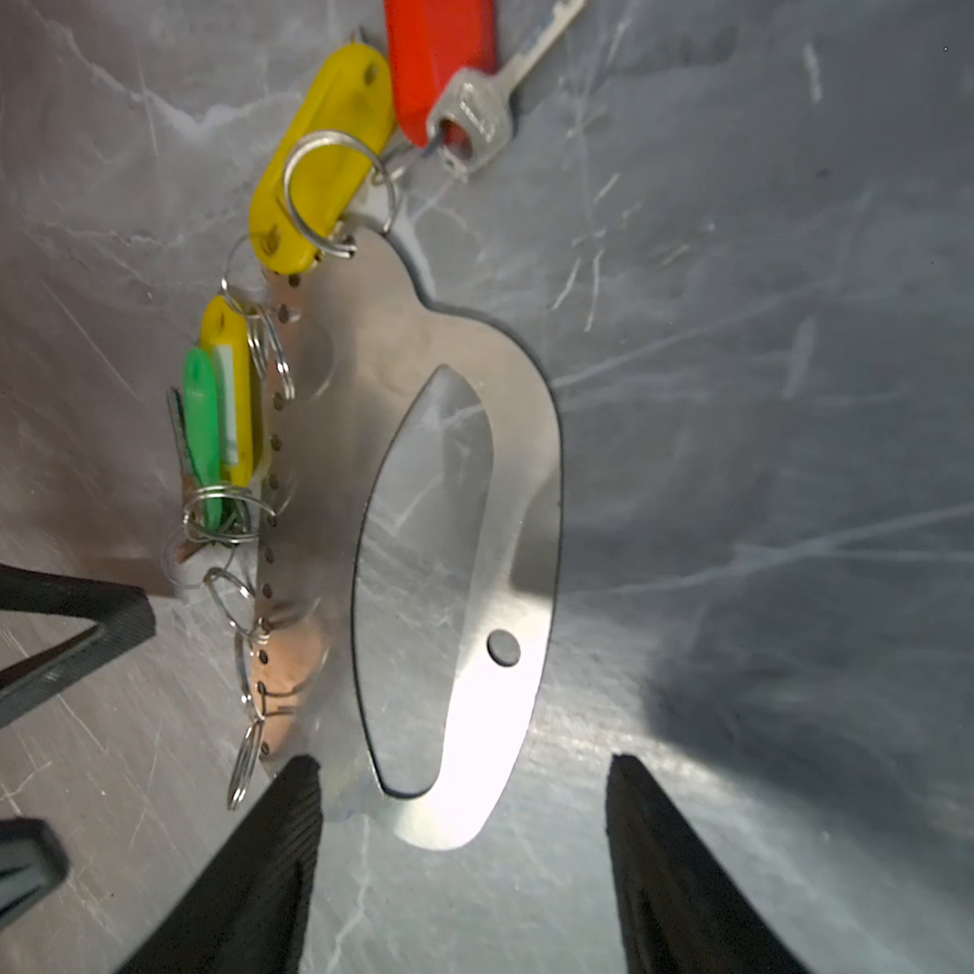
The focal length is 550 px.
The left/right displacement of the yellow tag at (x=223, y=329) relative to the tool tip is 60 millimeters to the left.
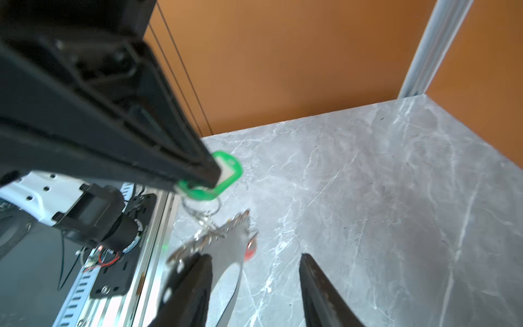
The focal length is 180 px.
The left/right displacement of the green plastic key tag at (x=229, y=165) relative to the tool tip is 14 millimeters to the left.
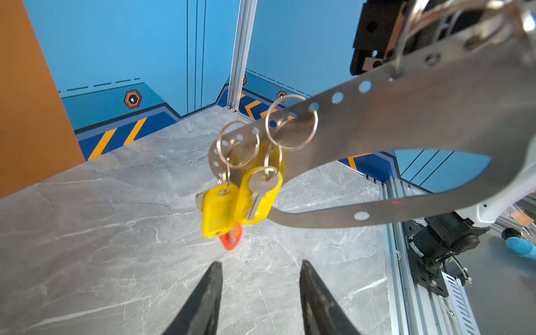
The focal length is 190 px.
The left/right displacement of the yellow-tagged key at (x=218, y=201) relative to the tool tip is 22 millimeters to the left.
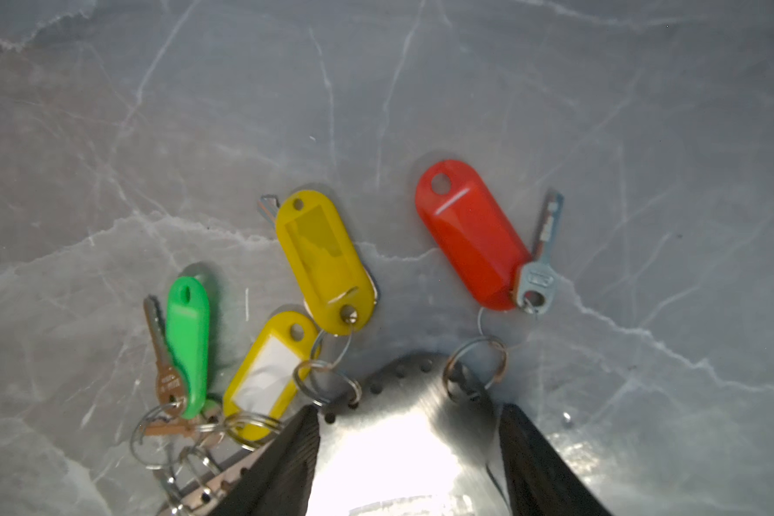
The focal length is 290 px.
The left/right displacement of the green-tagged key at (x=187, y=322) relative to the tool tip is 79 millimeters to the left.
